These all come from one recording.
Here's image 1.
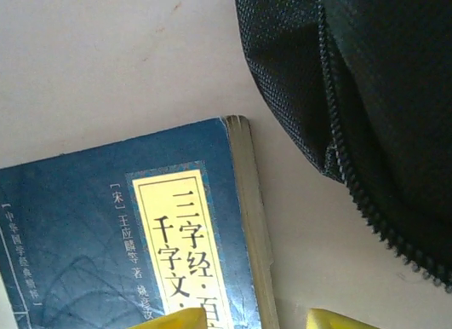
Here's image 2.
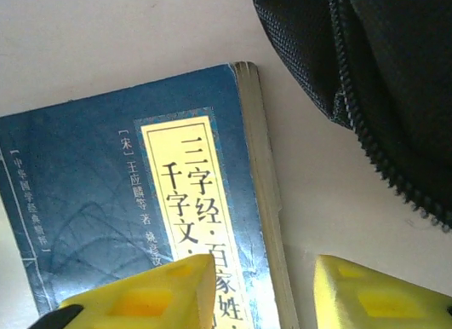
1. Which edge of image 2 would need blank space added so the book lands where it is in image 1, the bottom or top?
top
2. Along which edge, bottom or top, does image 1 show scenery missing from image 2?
top
